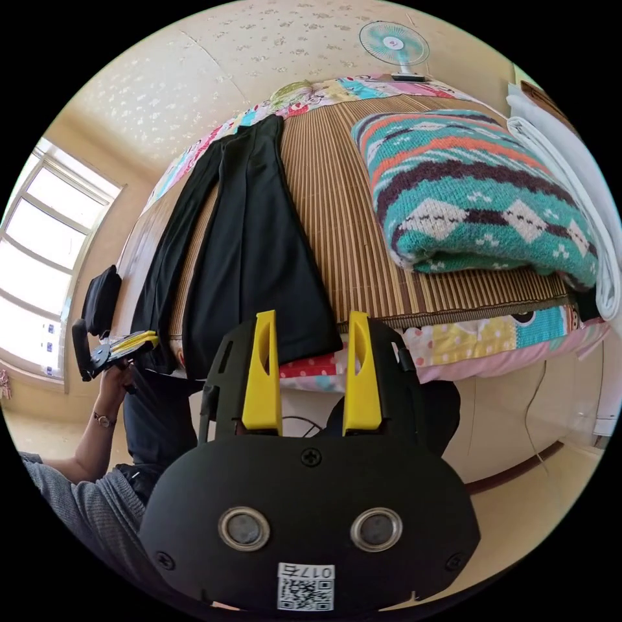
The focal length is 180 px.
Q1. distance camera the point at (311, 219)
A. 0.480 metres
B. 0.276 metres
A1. B. 0.276 metres

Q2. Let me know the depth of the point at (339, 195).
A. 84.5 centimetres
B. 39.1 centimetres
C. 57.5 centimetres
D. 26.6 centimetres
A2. D. 26.6 centimetres

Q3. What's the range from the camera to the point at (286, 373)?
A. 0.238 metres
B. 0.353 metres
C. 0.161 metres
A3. A. 0.238 metres

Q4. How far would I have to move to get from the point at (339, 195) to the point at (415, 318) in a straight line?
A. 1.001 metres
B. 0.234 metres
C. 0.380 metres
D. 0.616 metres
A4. B. 0.234 metres

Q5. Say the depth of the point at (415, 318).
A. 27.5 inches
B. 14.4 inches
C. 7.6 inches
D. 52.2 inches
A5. C. 7.6 inches

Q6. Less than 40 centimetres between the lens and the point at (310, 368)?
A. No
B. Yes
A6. B. Yes

